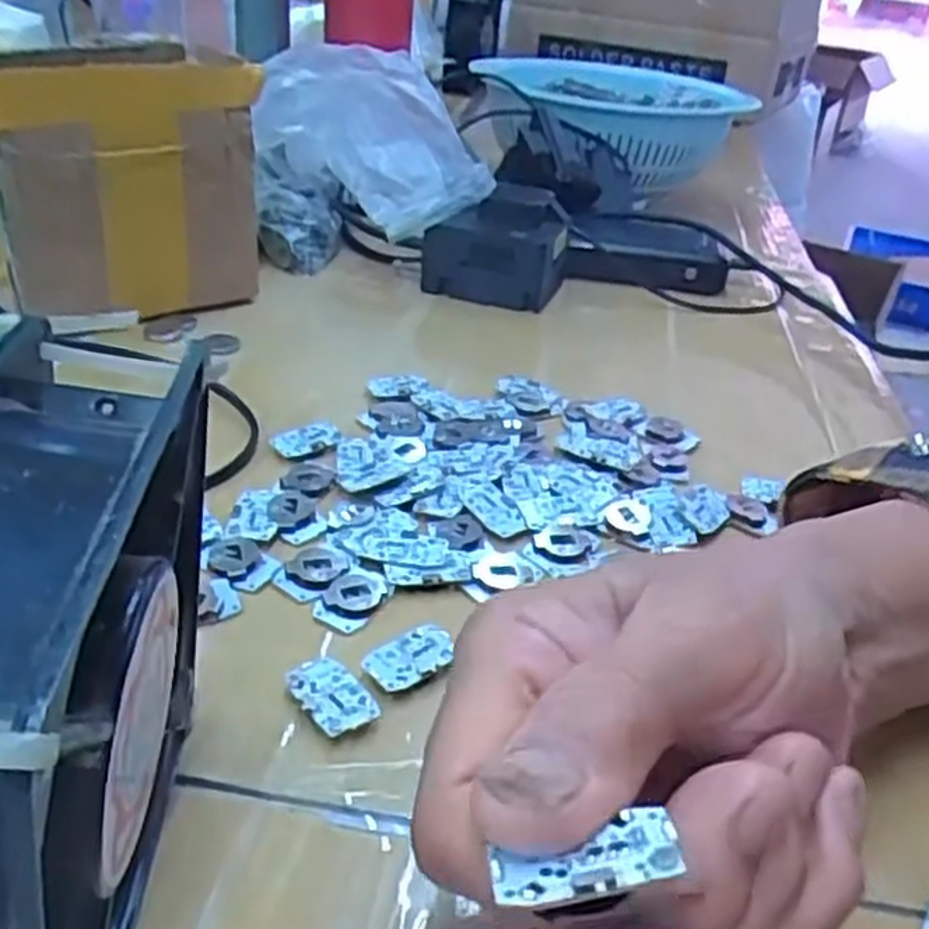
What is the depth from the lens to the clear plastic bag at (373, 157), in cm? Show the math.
Edge pixels: (254, 178), (495, 180)
Real size parallel to the image plane ≈ 14.3 cm
Apparent size = sqrt((495 - 254)^2 + (180 - 178)^2) = 241 px
Focal length ≈ 940 px
Distance = focal length * real size / apparent size = 940 * 14.3 / 241 = 55.8 cm
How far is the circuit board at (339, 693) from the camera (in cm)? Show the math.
Edge pixels: (304, 662), (360, 729)
Real size parallel to the image plane ≈ 2.5 cm
Apparent size = sqrt((360 - 304)^2 + (729 - 662)^2) = 87 px
Distance = focal length * real size / apparent size = 940 * 2.5 / 87 = 27.0 cm
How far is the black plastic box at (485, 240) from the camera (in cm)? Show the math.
Edge pixels: (421, 246), (567, 246)
Real size parallel to the image plane ≈ 8.7 cm
Apparent size = 567 - 421 = 146 px
Distance = focal length * real size / apparent size = 940 * 8.7 / 146 = 56.0 cm
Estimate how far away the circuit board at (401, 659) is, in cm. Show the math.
Edge pixels: (372, 680), (451, 637)
Real size parallel to the image plane ≈ 2.8 cm
Apparent size = sqrt((451 - 372)^2 + (680 - 637)^2) = 90 px
Distance = focal length * real size / apparent size = 940 * 2.8 / 90 = 29.2 cm
